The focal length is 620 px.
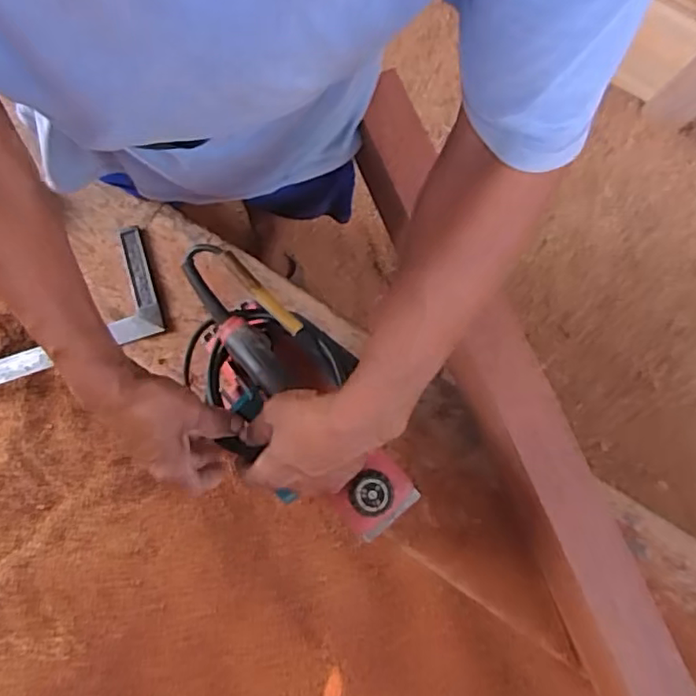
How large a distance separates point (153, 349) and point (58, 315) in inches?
10.53

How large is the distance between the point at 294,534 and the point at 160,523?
0.164m

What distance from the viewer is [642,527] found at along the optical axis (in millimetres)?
703

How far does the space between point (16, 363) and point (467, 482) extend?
20.72 inches

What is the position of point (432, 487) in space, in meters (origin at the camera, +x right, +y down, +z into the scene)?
(0.084, 0.146, 0.692)

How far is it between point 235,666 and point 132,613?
133 mm

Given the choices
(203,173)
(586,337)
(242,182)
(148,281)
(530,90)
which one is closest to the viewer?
(530,90)

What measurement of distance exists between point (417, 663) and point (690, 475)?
2.844ft

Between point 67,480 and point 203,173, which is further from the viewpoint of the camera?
point 67,480

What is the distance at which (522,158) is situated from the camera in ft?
1.217

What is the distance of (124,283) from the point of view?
688 millimetres

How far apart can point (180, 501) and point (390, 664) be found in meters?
0.311

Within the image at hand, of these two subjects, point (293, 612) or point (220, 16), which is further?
point (293, 612)

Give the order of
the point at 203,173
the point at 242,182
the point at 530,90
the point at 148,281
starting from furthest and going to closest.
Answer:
the point at 148,281 → the point at 242,182 → the point at 203,173 → the point at 530,90

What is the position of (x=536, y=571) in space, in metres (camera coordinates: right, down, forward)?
(0.184, 0.222, 0.680)

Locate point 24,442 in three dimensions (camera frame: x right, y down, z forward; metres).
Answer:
(-0.386, 0.112, 0.695)

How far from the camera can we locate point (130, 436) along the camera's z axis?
475mm

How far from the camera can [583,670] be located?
684 millimetres

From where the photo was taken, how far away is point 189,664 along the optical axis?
0.739 meters

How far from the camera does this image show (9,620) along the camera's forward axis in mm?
706

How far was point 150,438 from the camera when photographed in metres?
0.472

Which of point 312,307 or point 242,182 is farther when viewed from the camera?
point 312,307

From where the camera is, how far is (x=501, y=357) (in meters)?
0.602
